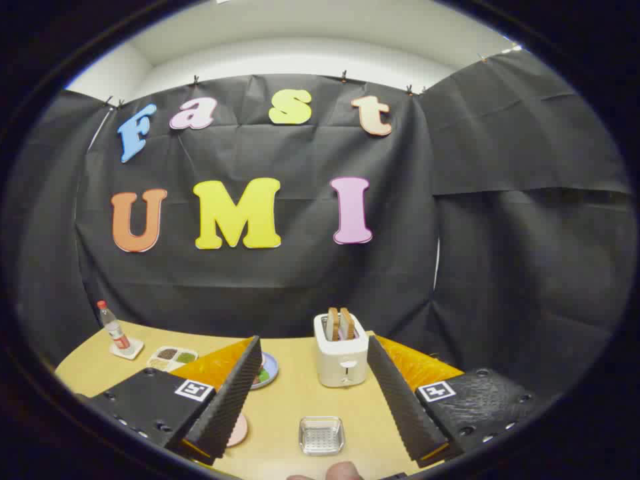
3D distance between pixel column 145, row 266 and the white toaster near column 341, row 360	0.877 metres
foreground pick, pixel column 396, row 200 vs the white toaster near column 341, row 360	The white toaster near column 341, row 360
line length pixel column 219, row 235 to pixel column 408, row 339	1.044 metres
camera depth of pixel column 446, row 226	0.834 metres
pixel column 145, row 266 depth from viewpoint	0.694 metres
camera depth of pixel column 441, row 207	0.859 metres
